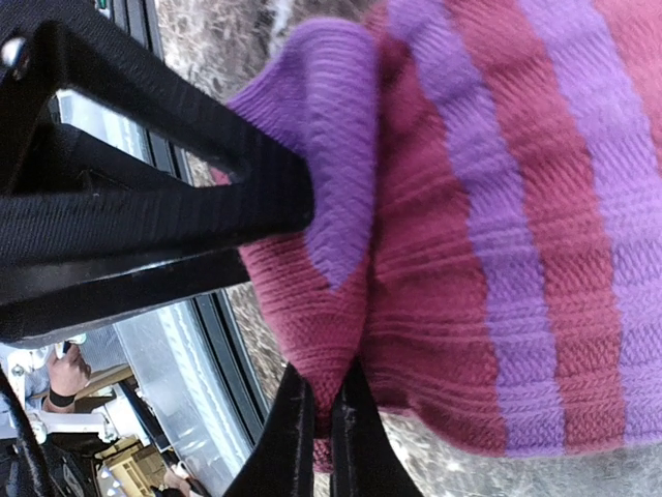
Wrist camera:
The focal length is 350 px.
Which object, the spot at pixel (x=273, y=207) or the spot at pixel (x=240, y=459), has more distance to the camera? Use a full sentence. Depth comparison of the spot at pixel (x=273, y=207) and the spot at pixel (x=240, y=459): the farther is the spot at pixel (x=240, y=459).
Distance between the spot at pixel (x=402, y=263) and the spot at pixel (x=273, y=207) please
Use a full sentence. distance from the spot at pixel (x=402, y=263) to the spot at pixel (x=273, y=207) is roughly 2.8 centimeters
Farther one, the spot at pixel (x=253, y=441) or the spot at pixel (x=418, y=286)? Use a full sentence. Between the spot at pixel (x=253, y=441) and the spot at pixel (x=418, y=286), the object deeper in the scene is the spot at pixel (x=253, y=441).
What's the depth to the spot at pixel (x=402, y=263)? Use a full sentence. In camera coordinates, the spot at pixel (x=402, y=263) has a depth of 7.2 centimeters.
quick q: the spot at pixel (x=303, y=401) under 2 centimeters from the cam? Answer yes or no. No
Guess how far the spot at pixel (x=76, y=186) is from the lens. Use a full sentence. The spot at pixel (x=76, y=186) has a depth from the camera of 8.1 centimeters.
